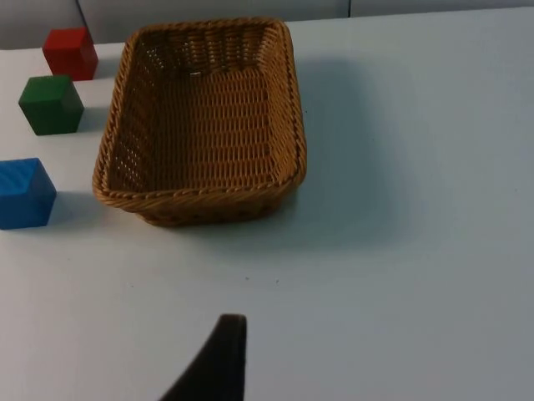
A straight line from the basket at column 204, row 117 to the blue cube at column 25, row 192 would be 9 in long.
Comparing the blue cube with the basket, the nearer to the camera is the blue cube.
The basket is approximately 8 in in width.
